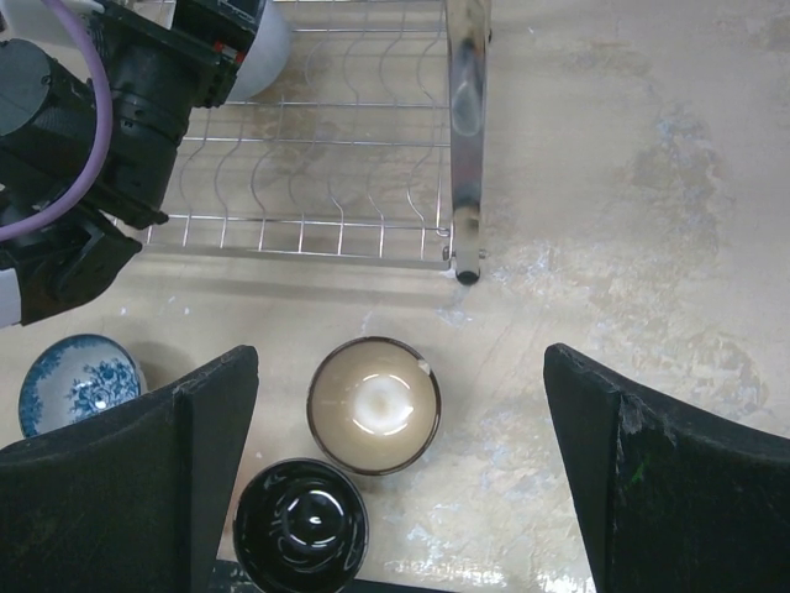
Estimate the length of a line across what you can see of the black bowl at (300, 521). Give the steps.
True size ≈ 11.1 cm
Opposite edges: (233, 526), (367, 526)
Size in the image = 367 - 233 = 134 px
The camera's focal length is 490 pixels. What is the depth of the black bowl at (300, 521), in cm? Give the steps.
Distance from the camera = focal length × true size / size in the image = 490 × 11.1 / 134 = 40.6 cm
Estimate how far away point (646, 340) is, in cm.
44.2
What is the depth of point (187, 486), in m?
0.10
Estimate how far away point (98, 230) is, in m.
0.30
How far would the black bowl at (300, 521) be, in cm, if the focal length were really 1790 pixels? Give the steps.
Distance from the camera = focal length × true size / size in the image = 1790 × 11.1 / 134 = 148.3 cm
